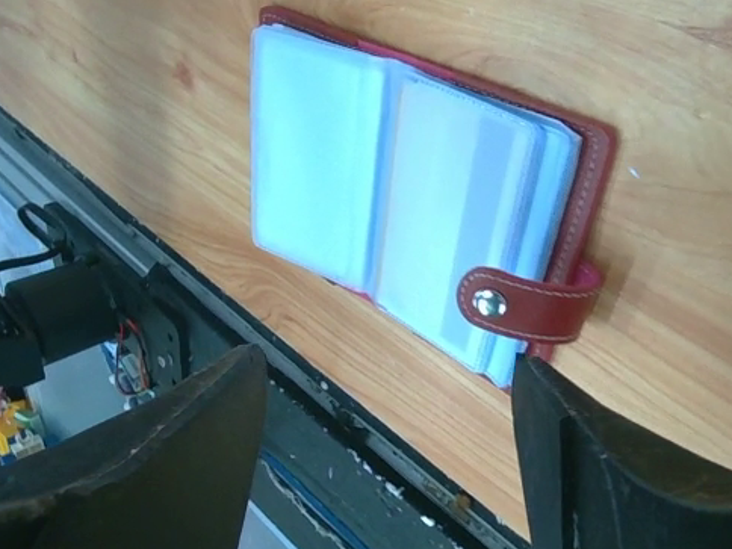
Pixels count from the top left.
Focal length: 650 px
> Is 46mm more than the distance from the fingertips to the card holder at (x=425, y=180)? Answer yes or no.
no
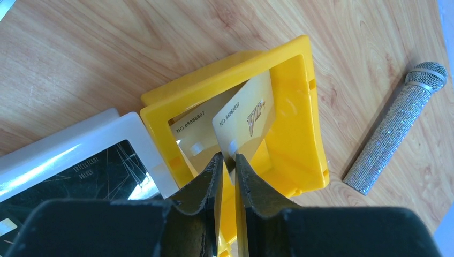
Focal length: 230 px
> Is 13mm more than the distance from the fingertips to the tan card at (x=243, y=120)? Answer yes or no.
no
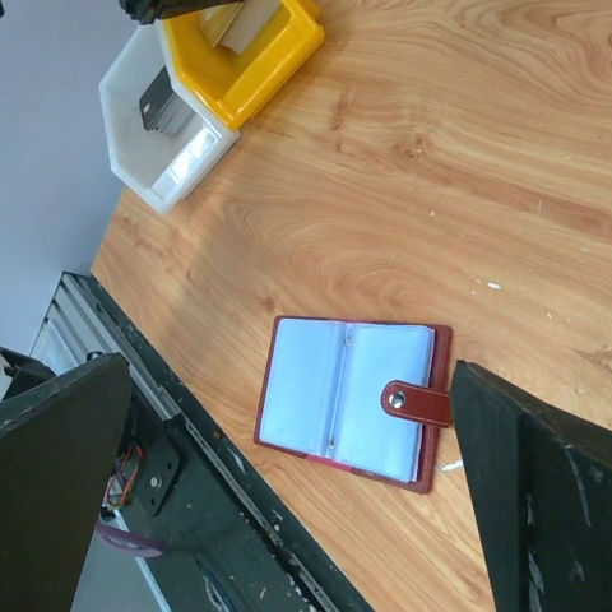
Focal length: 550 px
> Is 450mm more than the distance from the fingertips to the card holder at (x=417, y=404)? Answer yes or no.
yes
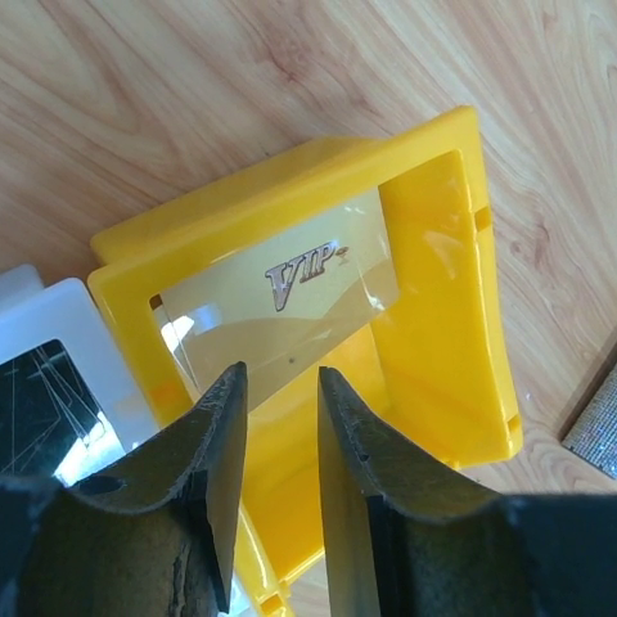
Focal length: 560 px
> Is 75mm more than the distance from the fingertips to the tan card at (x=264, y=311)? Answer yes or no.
yes
